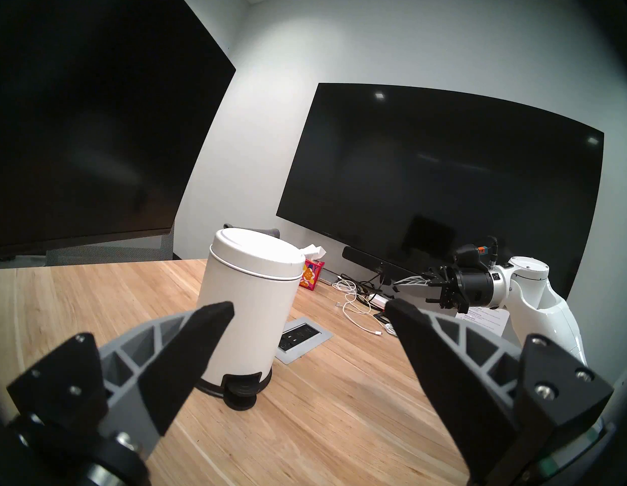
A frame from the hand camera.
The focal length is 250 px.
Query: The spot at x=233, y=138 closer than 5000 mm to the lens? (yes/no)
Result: Yes.
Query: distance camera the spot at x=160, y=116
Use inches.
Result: 12.4 in.
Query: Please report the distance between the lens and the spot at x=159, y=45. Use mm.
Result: 249 mm.
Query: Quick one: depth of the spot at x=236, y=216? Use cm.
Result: 214.2 cm.
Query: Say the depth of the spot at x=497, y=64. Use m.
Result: 1.108 m.
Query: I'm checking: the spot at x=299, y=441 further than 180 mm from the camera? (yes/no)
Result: Yes.
